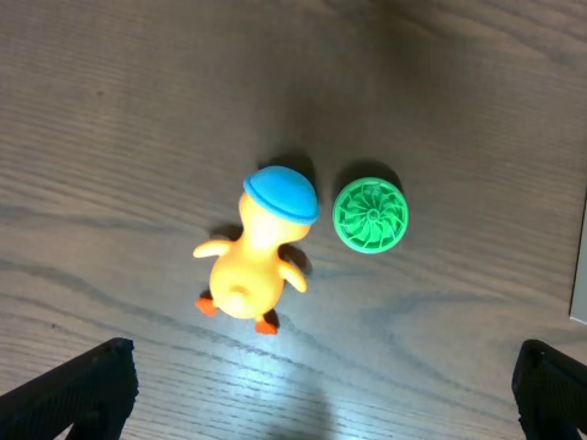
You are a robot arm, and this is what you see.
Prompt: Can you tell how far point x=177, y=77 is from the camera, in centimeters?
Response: Around 30.0 cm.

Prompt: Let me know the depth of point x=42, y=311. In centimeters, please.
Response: About 30.9 cm.

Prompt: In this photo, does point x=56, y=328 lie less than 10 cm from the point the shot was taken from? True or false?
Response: false

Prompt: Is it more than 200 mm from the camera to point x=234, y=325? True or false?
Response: true

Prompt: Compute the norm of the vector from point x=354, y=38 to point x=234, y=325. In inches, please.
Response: roughly 9.1 in

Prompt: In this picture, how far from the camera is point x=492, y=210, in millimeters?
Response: Looks like 286 mm.

